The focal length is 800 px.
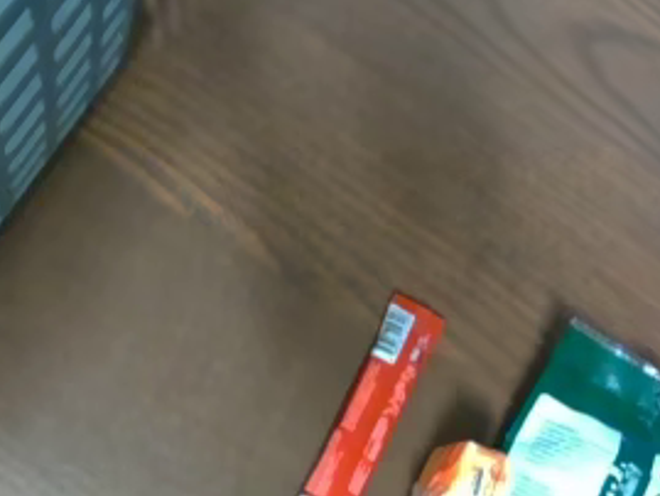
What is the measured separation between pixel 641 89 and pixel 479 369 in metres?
0.23

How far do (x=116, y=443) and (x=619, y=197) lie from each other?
13.33 inches

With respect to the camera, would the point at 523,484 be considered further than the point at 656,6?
No

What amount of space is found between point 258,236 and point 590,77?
250mm

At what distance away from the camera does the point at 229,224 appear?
0.45m

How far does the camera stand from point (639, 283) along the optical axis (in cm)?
49.6

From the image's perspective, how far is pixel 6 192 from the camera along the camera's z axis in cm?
36.0

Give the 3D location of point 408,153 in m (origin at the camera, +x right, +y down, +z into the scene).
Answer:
(0.047, -0.057, 0.487)

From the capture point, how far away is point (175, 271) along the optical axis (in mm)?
435

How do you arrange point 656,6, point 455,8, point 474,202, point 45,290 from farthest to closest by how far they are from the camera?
1. point 656,6
2. point 455,8
3. point 474,202
4. point 45,290

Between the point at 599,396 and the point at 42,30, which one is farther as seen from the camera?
the point at 599,396

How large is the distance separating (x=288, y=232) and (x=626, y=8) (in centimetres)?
29.3

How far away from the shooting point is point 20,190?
38.0 cm

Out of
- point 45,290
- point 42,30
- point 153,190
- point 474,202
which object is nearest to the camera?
point 42,30

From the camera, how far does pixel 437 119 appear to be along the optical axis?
49.8cm

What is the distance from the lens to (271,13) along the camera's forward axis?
0.49 meters

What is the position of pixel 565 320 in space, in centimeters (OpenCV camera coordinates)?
(14.0, 4.3, 47.8)

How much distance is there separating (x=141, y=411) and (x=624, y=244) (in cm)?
30.9

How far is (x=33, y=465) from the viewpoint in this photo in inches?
15.40

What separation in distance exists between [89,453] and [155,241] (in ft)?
0.39

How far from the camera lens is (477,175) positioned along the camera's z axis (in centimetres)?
49.3

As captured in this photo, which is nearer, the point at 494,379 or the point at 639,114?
the point at 494,379

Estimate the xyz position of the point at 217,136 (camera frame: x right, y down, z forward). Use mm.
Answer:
(-66, -64, 463)
